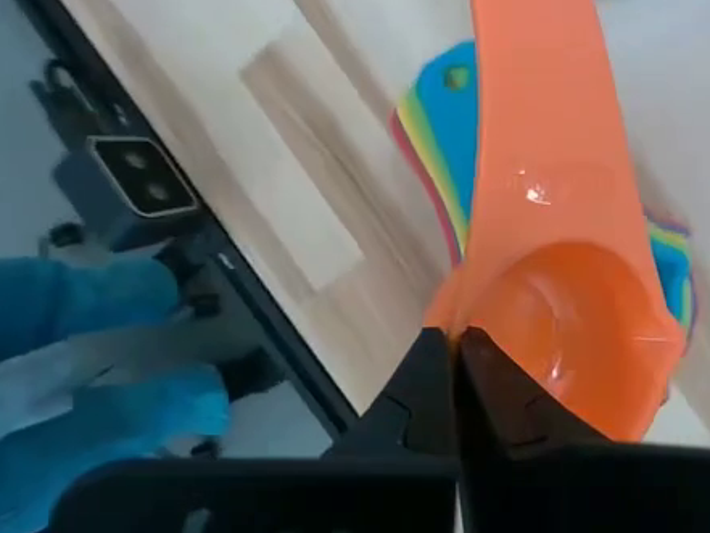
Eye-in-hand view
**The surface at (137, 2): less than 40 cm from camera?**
yes

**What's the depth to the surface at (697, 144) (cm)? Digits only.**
20.9

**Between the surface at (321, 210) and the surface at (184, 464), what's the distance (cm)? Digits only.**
22.5

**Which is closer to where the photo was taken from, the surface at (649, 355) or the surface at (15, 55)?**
surface at (649, 355)

